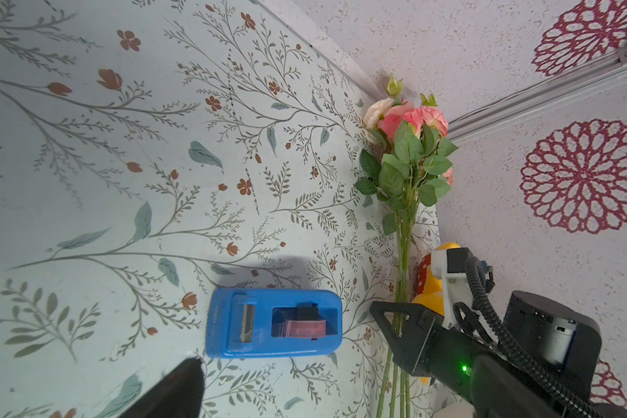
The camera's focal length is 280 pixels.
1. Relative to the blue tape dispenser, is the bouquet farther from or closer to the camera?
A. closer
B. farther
B
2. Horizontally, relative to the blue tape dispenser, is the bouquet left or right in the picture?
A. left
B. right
B
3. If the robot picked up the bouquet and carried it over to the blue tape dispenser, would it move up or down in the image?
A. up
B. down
B
